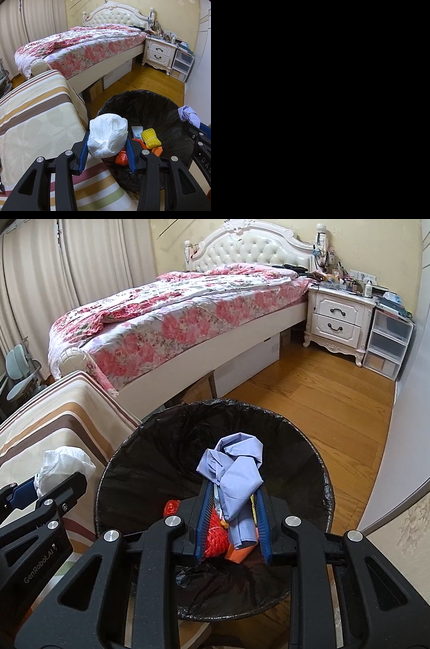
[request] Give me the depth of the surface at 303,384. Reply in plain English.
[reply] Looking through the camera, the surface at 303,384 is about 118.9 centimeters away.
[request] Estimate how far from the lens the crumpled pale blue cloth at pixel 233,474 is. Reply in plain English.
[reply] The distance between the lens and the crumpled pale blue cloth at pixel 233,474 is 11.1 centimeters.
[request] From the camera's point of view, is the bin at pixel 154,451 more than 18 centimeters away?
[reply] Yes
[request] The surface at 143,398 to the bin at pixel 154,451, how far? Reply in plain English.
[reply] The surface at 143,398 and the bin at pixel 154,451 sit about 53.3 centimeters from each other.
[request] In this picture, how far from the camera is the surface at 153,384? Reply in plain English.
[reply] Seen from the camera, the surface at 153,384 lies at a depth of 76.5 centimeters.
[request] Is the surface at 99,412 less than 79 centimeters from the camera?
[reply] Yes
